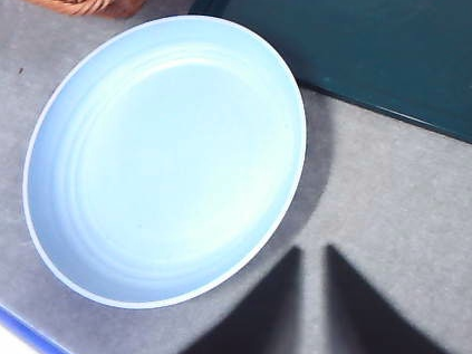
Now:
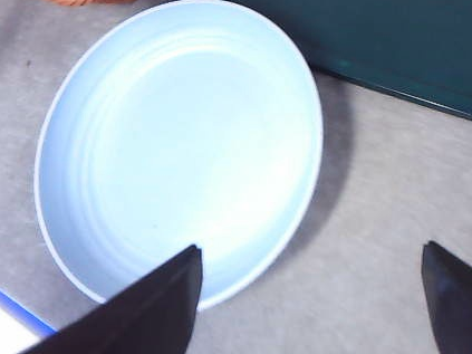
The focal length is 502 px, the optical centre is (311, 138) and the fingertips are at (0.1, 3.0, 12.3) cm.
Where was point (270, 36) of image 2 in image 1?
[261, 52]
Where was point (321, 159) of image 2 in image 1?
[303, 167]
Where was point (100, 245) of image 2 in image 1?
[84, 243]
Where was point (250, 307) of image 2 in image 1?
[230, 302]
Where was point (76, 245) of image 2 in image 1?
[60, 241]
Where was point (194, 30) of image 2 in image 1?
[188, 45]
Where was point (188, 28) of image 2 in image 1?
[181, 42]
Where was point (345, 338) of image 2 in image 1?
[320, 331]
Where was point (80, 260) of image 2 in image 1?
[64, 257]
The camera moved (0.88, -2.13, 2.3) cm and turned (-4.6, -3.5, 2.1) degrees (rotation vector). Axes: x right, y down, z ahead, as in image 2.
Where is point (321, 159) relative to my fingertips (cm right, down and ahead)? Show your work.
Same point in image 1: (303, 167)
Lens distortion: small
Corrected for the turn = (303, 167) rotated by (4.6, 3.5, -2.1) degrees = (334, 126)
Shift in y = 126 − 159 = -33 px
Pixels from centre = 126 − 138 = -12 px
Depth = (focal length × move down − pixels from centre × move ahead) ÷ shift = (502 × (-2.13) − (-12) × 2.3) ÷ (-33) = (-1069.26 − (-27.6)) ÷ (-33) = -1041.66 ÷ (-33) = 31.6 cm
Right of the camera = (x − centre x) × depth ÷ focal length = (321 − 311) × 31.6 ÷ 502 = 0.6 cm
Down from the camera = (y − centre y) × depth ÷ focal length = (159 − 138) × 31.6 ÷ 502 = 1.3 cm
Offset = (right, down, depth) − fingertips = (0.6, 1.3, 31.6) − (0.1, 3.0, 12.3) = (0.5, -1.7, 19.3) cm
Between the fingers? no
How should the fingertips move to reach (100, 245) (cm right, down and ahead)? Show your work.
Same point in image 1: (84, 243)
Lens distortion: small
Corrected for the turn = (84, 243) rotated by (4.6, 3.5, -2.1) degrees = (126, 207)
Shift in y = 207 − 245 = -38 px
Pixels from centre = 207 − 138 = 69 px
Depth = (focal length × move down − pixels from centre × move ahead) ÷ shift = (502 × (-2.13) − 69 × 2.3) ÷ (-38) = (-1069.26 − 158.7) ÷ (-38) = -1227.96 ÷ (-38) = 32.3 cm
Right of the camera = (x − centre x) × depth ÷ focal length = (100 − 311) × 32.3 ÷ 502 = -13.6 cm
Down from the camera = (y − centre y) × depth ÷ focal length = (245 − 138) × 32.3 ÷ 502 = 6.9 cm
Offset = (right, down, depth) − fingertips = (-13.6, 6.9, 32.3) − (0.1, 3.0, 12.3) = (-13.7, 3.9, 20.0) cm
Between the fingers? no
